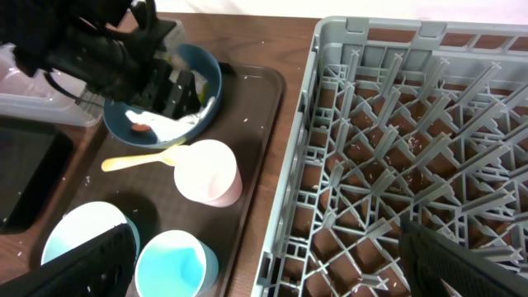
Say the depth of the light blue bowl at pixel (176,267). Roughly is fine.
0.34 m

Is the grey rack at pixel (407,143) at a distance of less than 0.2 m from the tips of the gripper fingers? Yes or no?
No

Q: Based on the wrist camera image, which vertical direction must the end effector shift to point directly at the light blue bowl at pixel (176,267)?
Down

Operator check: the light blue bowl at pixel (176,267) left or right of TCP?
Left

